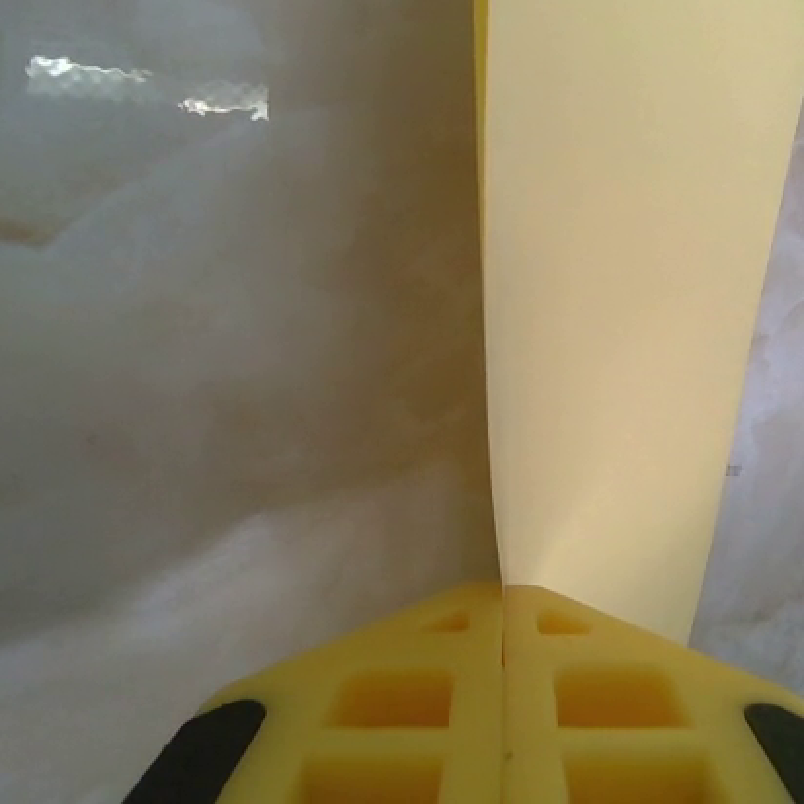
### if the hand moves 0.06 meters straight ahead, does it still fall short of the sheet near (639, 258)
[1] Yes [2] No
[2]

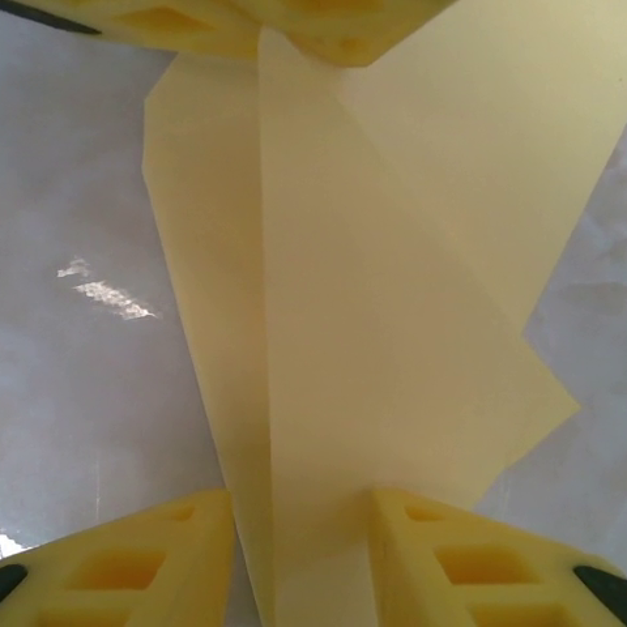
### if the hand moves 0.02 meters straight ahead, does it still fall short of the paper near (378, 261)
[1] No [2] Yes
[2]

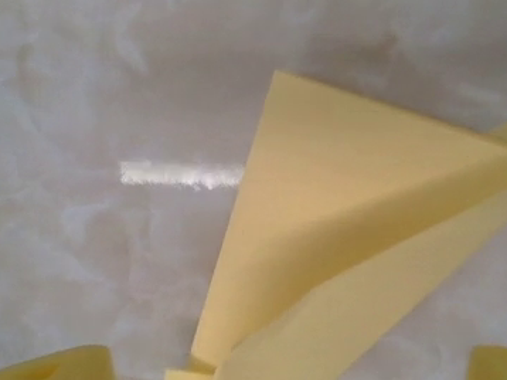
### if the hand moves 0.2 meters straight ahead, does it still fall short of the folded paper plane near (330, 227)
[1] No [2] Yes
[1]

